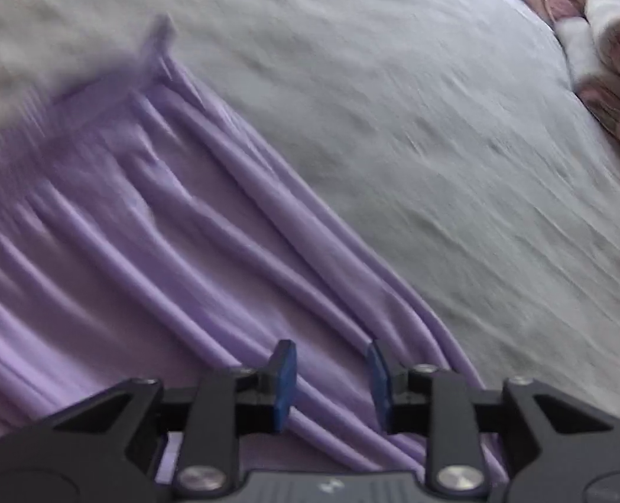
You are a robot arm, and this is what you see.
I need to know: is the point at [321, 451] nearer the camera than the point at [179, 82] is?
Yes
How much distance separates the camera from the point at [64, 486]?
5.4 centimeters from the camera.
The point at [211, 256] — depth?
Its depth is about 19.0 centimeters.
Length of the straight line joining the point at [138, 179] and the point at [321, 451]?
It's about 14.0 centimeters.
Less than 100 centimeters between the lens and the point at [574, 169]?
Yes
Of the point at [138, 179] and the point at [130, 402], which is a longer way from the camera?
The point at [138, 179] is the farther one.
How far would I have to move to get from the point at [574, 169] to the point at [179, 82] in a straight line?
I get 52.1 centimeters.
